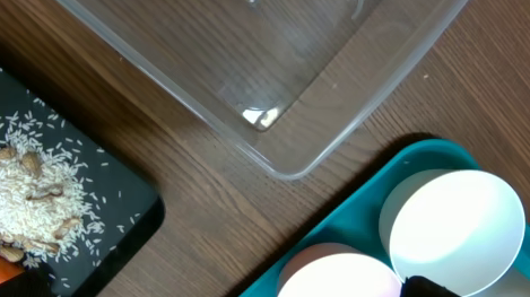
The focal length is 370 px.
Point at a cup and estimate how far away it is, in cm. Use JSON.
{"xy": [452, 223], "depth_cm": 34.5}
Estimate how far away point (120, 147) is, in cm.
32.0
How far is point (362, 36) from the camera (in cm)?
31.2
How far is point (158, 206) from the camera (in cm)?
32.9
